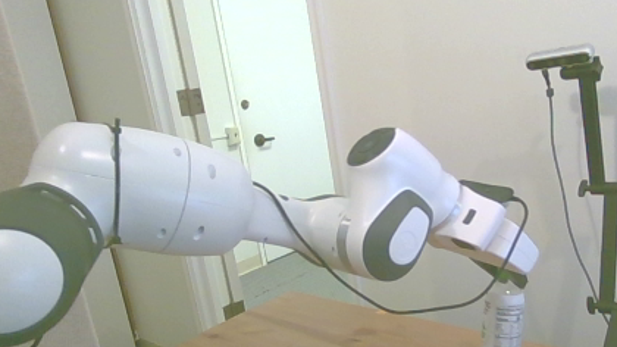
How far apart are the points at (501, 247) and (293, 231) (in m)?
0.257
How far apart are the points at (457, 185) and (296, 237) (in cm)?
21.2
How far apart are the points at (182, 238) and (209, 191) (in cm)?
4.8
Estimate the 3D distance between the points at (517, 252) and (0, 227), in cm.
54.5
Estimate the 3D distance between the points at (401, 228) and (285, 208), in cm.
14.8
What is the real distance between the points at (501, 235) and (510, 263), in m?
0.037
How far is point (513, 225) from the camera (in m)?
0.720
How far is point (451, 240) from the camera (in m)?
0.730
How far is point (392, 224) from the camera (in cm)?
64.9
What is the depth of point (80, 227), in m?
0.423
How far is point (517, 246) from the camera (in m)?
0.722
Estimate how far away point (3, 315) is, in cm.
37.3
